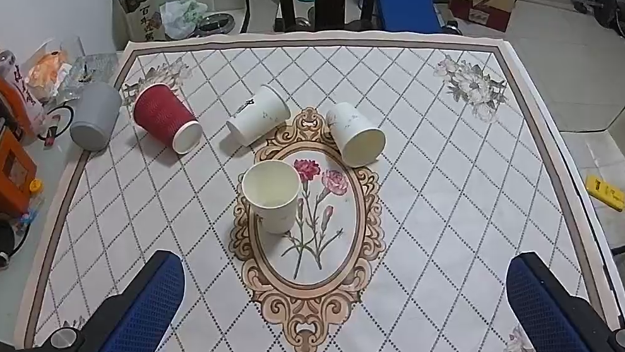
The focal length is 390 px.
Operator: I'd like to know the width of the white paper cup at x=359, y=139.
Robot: about 6.0 cm
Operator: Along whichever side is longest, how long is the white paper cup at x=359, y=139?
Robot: about 10.1 cm
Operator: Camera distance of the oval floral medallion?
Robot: about 48.0 cm
